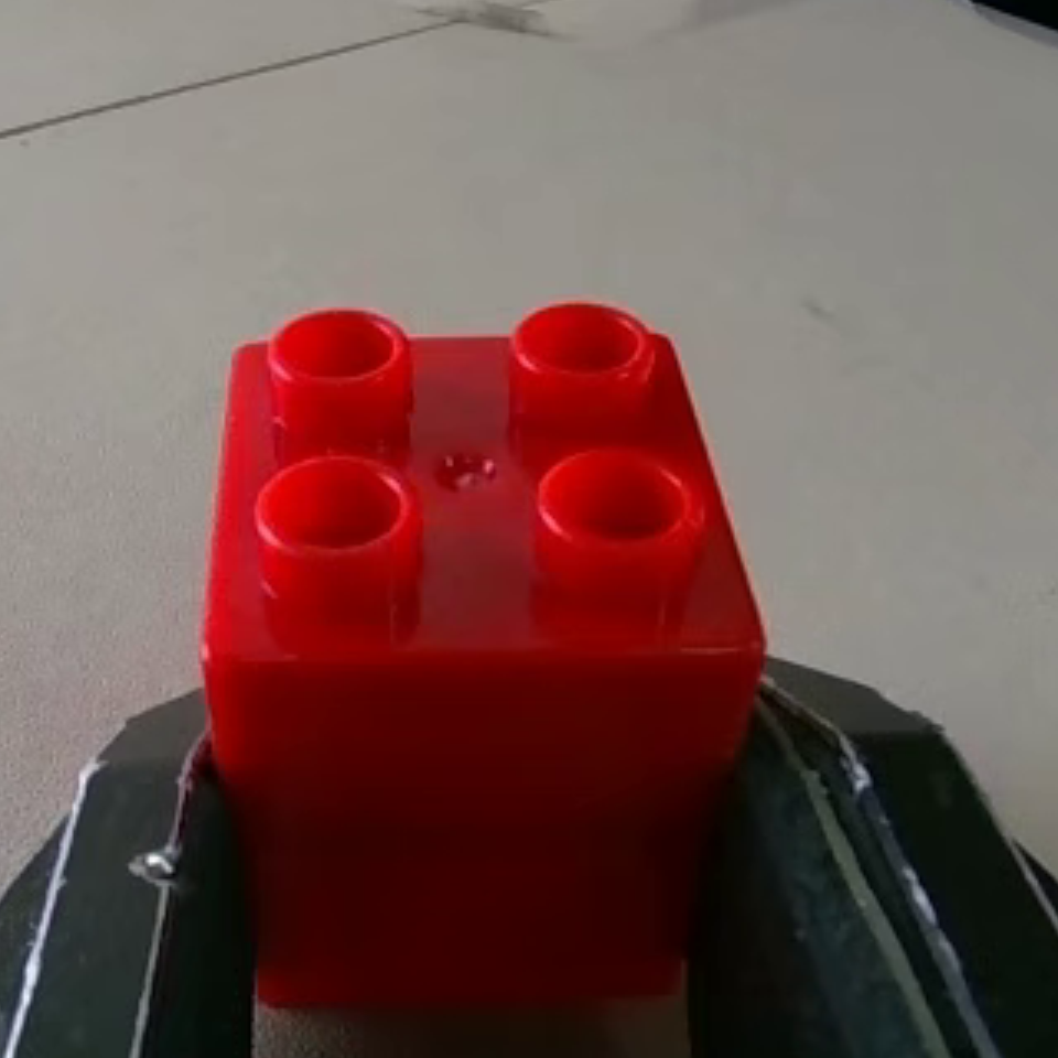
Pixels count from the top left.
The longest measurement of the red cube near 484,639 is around 1.8 in.
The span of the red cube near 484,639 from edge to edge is 1.2 in.
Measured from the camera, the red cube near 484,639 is 2.7 in away.
